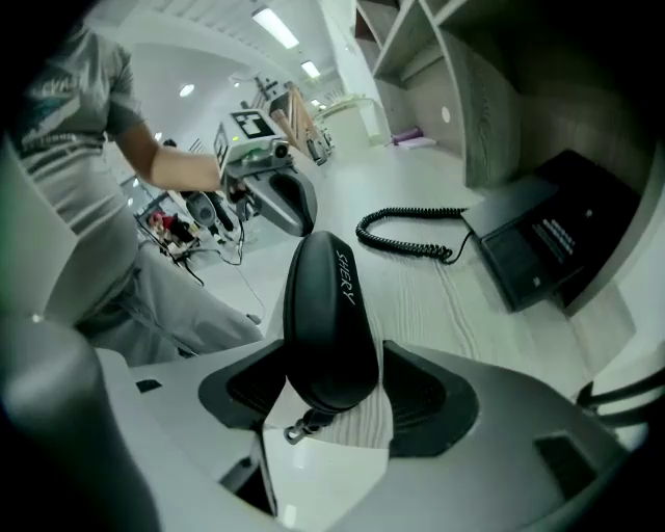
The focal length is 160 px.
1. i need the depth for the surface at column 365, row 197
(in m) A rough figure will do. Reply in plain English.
Along the camera's viewing axis, the surface at column 365, row 197 is 0.32 metres out.
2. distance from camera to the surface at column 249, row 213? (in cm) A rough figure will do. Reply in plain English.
In camera coordinates, the surface at column 249, row 213 has a depth of 23 centimetres.
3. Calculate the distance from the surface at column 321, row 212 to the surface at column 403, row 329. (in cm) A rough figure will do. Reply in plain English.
The vector from the surface at column 321, row 212 to the surface at column 403, row 329 has a length of 30 centimetres.
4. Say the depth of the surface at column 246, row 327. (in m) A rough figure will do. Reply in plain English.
Seen from the camera, the surface at column 246, row 327 lies at a depth of 0.51 metres.
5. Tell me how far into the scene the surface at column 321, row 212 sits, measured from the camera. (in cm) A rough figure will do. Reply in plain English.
The surface at column 321, row 212 sits 35 centimetres from the camera.
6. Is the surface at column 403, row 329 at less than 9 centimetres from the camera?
no
